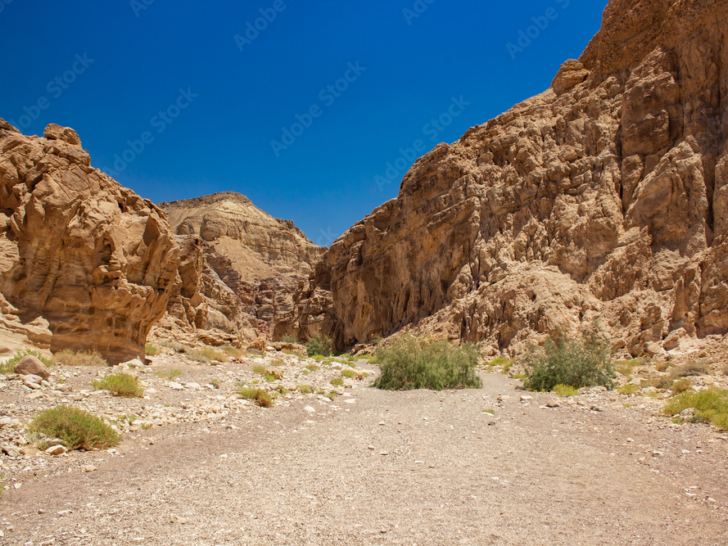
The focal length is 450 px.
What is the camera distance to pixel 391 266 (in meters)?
39.6

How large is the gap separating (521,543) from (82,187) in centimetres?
1421

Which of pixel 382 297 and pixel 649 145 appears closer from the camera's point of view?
pixel 649 145

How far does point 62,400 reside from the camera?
25.7ft

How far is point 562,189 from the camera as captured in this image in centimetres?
2572

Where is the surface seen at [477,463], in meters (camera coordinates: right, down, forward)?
(1.63, 2.75, 6.53)

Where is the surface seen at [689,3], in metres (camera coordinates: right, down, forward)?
(15.76, -13.06, 21.93)

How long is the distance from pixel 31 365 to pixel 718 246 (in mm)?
21785

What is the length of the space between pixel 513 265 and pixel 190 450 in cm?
2260

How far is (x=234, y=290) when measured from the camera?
235 ft

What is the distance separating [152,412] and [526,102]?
30.4 meters

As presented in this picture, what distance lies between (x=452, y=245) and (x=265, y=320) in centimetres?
4422

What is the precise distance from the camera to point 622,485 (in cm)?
556

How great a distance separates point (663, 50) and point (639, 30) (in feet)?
8.96

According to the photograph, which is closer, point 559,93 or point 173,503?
point 173,503

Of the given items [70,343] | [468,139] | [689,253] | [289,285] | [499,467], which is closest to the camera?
[499,467]

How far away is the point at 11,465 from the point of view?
5.31 meters

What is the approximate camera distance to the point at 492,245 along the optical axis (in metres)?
28.2

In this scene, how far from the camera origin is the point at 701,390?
9.29m

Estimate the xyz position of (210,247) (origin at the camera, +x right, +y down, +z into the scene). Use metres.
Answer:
(-26.43, -4.37, 78.33)

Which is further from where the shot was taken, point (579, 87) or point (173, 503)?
point (579, 87)

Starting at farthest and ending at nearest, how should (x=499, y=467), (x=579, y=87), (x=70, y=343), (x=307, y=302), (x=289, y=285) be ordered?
(x=289, y=285)
(x=307, y=302)
(x=579, y=87)
(x=70, y=343)
(x=499, y=467)

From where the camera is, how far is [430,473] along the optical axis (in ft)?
19.9
